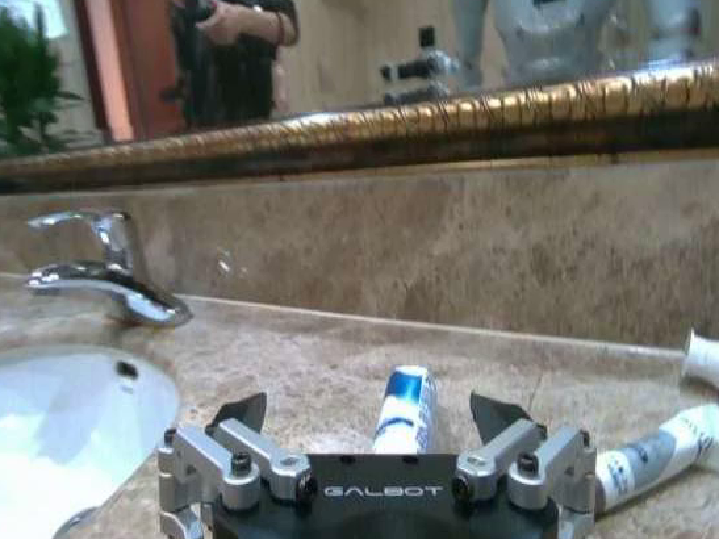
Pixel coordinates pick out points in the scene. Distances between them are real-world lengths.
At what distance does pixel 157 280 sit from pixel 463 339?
1.576 feet

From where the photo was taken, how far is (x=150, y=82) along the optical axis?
2.271 meters

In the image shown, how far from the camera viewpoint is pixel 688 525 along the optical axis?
0.776ft

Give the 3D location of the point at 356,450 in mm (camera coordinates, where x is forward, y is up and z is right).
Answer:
(315, -100, -2)

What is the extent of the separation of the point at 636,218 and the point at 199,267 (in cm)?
52.9

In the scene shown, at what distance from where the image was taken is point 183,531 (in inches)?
6.04

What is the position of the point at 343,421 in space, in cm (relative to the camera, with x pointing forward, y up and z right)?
(34.5, -9.2, -1.3)

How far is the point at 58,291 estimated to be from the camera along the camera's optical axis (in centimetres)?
48.5

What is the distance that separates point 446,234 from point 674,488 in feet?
0.799

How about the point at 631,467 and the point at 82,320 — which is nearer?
the point at 631,467

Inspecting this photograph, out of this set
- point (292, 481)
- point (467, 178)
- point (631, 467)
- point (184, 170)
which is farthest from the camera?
point (184, 170)

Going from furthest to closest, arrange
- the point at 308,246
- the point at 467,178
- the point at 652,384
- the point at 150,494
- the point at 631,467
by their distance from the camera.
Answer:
the point at 308,246 > the point at 467,178 > the point at 652,384 > the point at 150,494 > the point at 631,467

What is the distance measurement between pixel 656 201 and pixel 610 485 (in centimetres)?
20.7

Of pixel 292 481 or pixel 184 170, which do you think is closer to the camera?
pixel 292 481

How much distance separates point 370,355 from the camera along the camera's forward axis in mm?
433

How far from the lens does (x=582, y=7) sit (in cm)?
102.5

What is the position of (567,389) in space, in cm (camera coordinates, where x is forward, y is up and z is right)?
(34.9, -7.3, 16.7)

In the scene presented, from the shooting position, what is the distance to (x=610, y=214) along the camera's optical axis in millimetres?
375

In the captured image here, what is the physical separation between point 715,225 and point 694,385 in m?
0.097

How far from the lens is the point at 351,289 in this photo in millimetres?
506

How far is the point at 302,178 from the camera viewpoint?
1.671 feet

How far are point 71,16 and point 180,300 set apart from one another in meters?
1.334

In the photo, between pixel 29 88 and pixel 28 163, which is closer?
pixel 28 163
